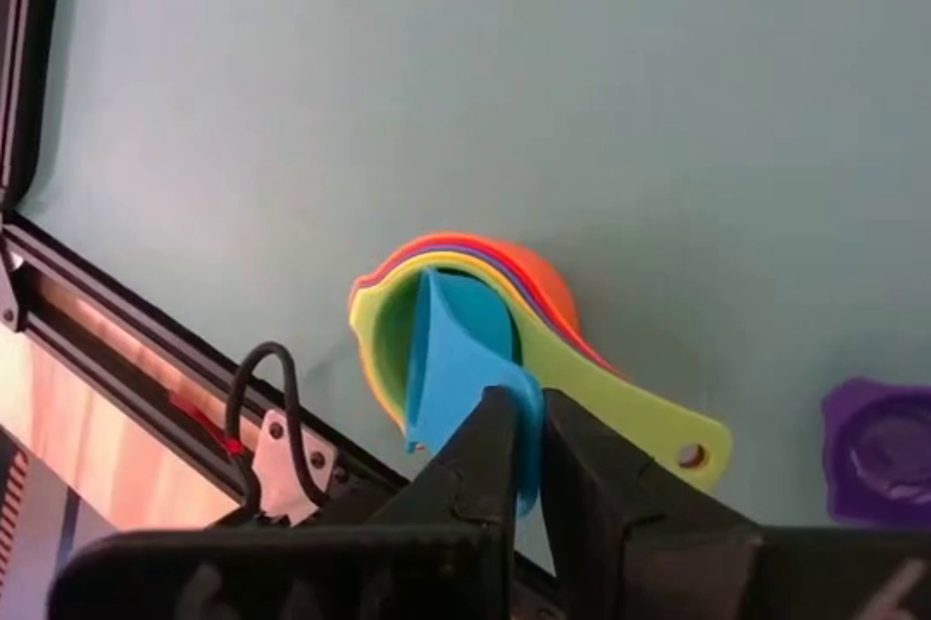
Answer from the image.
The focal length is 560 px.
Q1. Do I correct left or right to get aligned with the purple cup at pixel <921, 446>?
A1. My answer: right.

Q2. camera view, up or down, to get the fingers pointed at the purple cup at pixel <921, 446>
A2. Down, toward the purple cup at pixel <921, 446>.

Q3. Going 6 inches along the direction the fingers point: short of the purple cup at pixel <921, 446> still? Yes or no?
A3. No.

